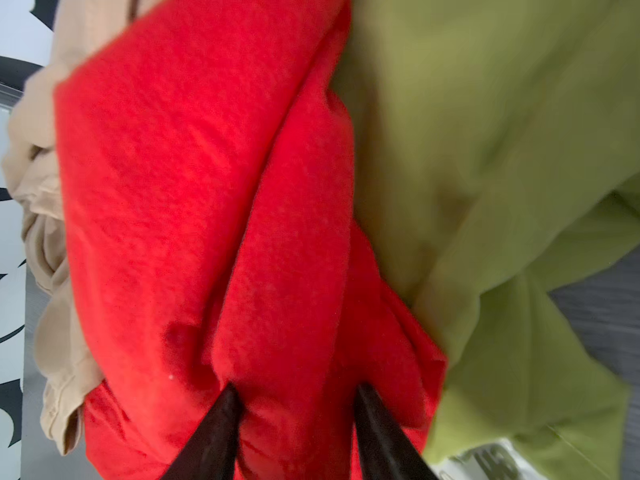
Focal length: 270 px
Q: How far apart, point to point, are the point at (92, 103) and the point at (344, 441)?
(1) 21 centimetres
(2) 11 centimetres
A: 2
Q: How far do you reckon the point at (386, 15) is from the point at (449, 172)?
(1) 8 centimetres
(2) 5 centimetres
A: 2
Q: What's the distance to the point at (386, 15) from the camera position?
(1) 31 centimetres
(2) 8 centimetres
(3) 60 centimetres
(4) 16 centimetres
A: 2
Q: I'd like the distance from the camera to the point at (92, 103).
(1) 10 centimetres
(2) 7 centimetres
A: 2
